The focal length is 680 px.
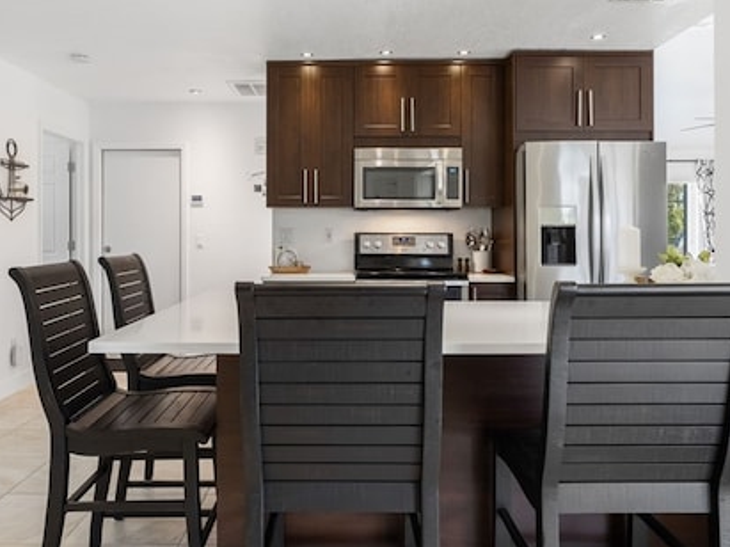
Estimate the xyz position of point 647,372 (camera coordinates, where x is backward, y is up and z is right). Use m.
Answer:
(-1.46, -0.20, 0.59)

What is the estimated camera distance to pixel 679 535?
6.76ft

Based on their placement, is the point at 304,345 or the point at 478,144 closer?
the point at 304,345

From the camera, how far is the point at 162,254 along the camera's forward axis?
6008 mm

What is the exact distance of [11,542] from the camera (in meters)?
2.42

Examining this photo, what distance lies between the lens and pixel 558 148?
433 cm

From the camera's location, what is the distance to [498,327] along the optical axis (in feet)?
6.36

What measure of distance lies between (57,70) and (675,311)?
4.64 meters

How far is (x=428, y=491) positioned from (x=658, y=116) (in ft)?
19.1

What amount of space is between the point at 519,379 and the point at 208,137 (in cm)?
467

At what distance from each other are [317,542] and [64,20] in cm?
314

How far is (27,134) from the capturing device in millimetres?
4822

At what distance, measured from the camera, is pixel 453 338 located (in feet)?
5.62

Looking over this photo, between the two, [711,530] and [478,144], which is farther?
[478,144]

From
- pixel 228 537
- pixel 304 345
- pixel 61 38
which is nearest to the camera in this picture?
pixel 304 345

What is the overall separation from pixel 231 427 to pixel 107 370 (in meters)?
0.64

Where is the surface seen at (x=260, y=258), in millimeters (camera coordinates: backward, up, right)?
(-6016, 137, -944)

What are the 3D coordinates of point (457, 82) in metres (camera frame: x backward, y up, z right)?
(-4.68, 1.33, 0.64)

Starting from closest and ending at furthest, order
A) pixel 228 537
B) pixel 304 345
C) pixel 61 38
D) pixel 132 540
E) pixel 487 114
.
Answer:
pixel 304 345
pixel 228 537
pixel 132 540
pixel 61 38
pixel 487 114

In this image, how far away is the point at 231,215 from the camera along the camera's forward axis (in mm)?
5989

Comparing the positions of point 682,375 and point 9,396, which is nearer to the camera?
point 682,375

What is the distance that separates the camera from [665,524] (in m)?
2.07

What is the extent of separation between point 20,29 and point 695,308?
3833 millimetres
